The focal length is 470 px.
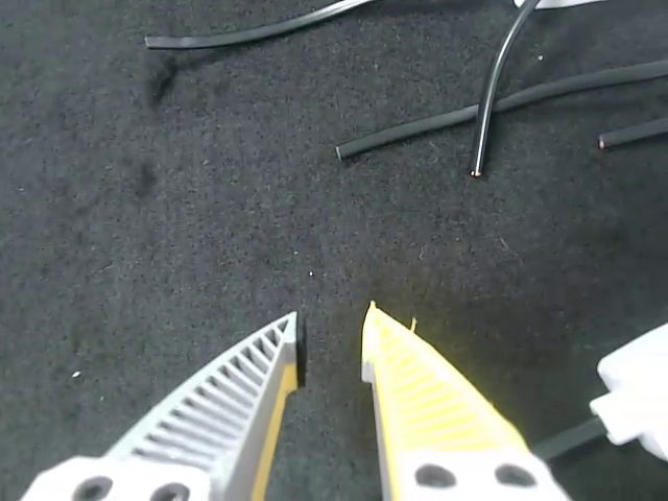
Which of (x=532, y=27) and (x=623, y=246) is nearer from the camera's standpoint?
(x=623, y=246)

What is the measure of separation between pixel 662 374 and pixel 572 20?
0.121 metres

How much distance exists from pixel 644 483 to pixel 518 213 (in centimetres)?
8.4

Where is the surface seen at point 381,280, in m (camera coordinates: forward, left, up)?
(0.158, -0.019, -0.012)

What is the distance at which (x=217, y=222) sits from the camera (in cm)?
17.4

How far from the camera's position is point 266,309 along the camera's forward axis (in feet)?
0.533

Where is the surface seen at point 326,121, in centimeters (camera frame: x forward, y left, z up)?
(17.6, -0.1, 4.6)

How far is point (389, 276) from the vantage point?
0.157 metres

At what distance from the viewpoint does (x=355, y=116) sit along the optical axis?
6.87 inches

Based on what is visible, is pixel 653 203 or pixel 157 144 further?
pixel 157 144

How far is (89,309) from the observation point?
0.576 ft

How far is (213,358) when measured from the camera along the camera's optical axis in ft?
0.528

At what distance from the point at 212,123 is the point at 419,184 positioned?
0.084 metres

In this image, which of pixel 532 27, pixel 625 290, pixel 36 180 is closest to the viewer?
pixel 625 290

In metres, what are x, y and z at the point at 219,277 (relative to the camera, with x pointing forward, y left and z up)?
(0.169, 0.037, -0.012)

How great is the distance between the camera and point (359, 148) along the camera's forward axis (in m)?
0.170

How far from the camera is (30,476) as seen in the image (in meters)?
0.164

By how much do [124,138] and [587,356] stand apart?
0.182 meters

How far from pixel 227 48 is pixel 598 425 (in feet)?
0.607

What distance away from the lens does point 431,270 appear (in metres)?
0.155

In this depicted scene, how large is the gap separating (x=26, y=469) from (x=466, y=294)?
16.1 cm

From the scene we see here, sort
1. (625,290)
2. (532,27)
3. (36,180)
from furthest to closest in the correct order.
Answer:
(36,180)
(532,27)
(625,290)

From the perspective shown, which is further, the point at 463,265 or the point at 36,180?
the point at 36,180
